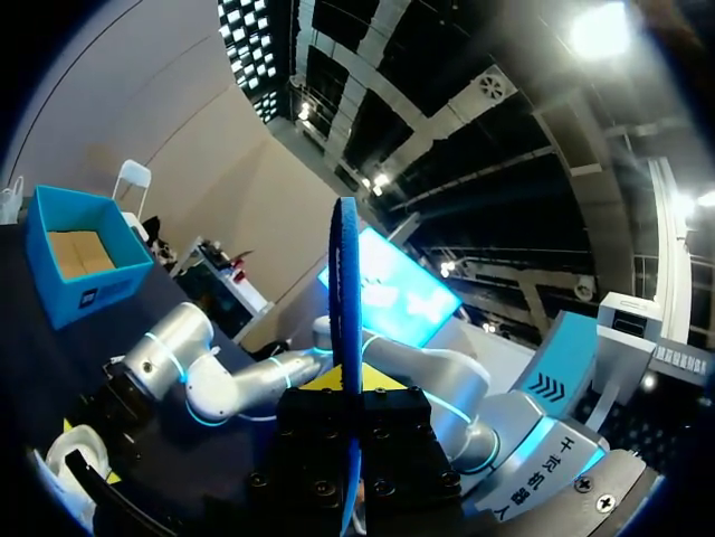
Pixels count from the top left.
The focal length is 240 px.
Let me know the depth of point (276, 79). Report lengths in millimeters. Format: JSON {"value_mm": 5899}
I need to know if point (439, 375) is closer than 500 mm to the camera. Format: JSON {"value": true}
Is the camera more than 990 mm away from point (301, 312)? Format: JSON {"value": true}
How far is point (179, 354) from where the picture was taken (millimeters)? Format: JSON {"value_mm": 291}
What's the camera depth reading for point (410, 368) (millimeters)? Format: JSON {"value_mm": 373}
